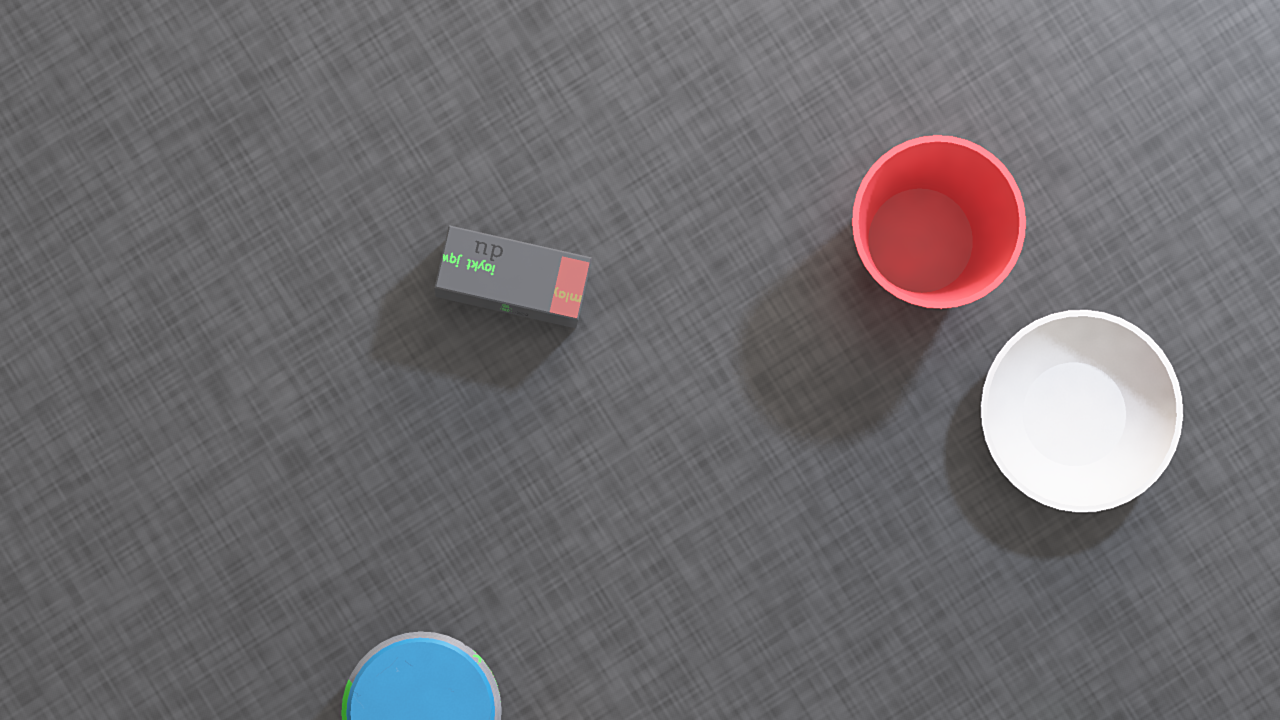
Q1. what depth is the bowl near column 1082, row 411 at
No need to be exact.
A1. 7 ft

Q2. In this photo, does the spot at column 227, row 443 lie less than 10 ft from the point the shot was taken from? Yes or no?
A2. yes

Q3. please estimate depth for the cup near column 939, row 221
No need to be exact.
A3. 7 ft

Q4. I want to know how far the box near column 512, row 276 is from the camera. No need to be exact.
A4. 6 ft

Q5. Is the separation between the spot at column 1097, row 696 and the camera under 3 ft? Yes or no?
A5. no

